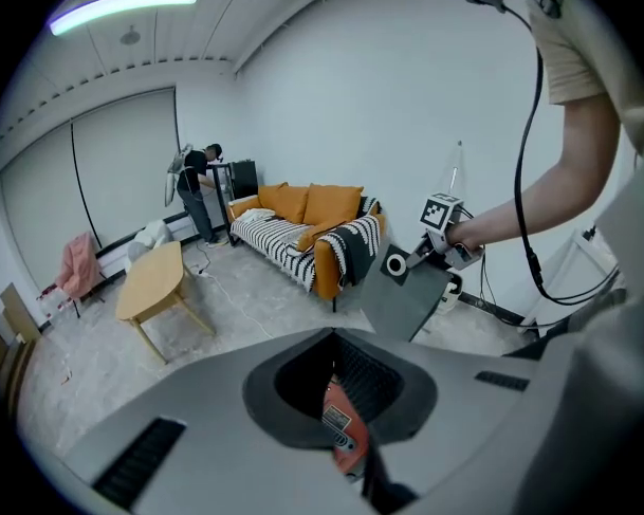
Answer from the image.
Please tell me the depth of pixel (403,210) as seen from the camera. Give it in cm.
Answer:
108.9
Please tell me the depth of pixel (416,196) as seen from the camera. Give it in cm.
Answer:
97.6
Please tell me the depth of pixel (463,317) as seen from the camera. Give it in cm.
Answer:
89.0
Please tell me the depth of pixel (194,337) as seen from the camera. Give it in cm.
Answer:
91.3
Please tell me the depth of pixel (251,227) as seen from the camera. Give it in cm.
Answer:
153.8
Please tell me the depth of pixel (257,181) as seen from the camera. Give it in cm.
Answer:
241.1
